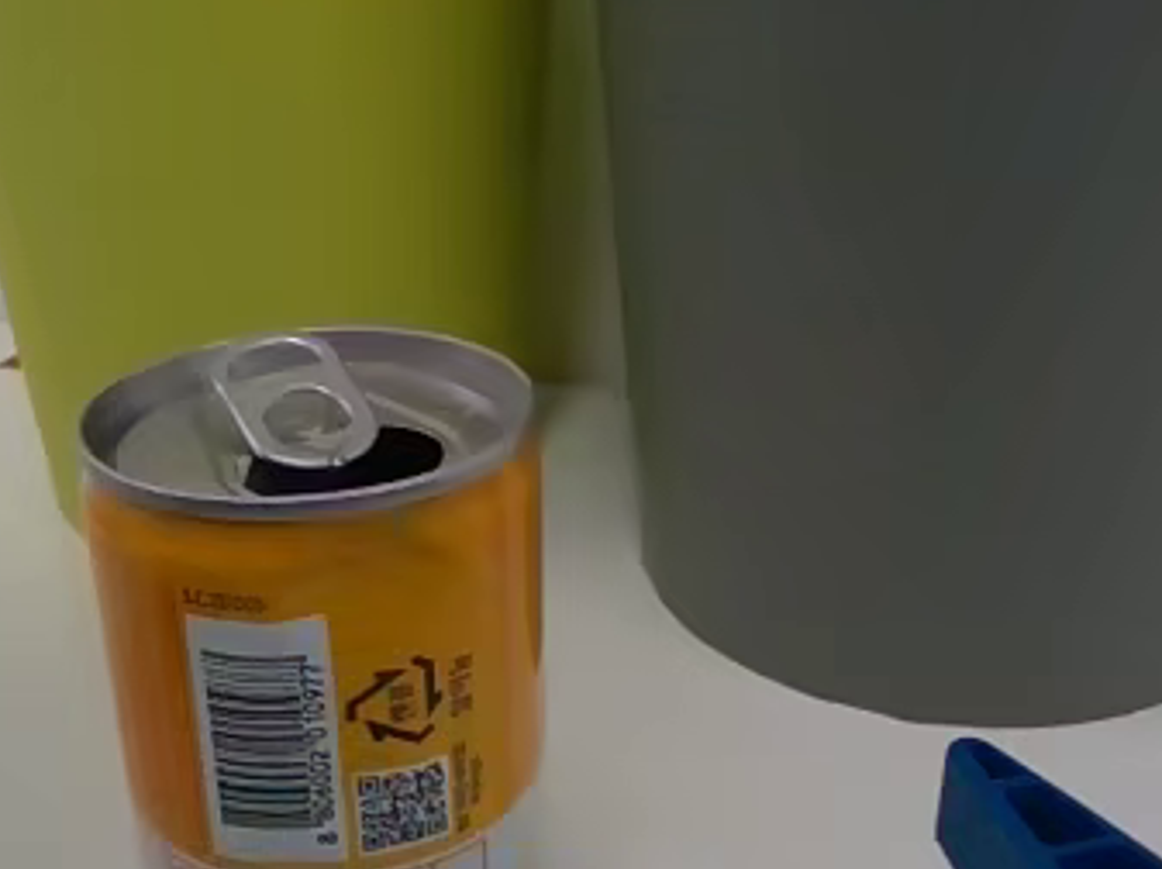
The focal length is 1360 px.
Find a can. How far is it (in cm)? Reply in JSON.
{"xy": [325, 618], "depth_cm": 13.3}
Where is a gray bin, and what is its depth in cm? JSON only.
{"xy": [939, 43], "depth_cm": 24.7}
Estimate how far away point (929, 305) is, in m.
0.271
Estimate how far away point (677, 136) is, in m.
0.295
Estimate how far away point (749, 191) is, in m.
0.282
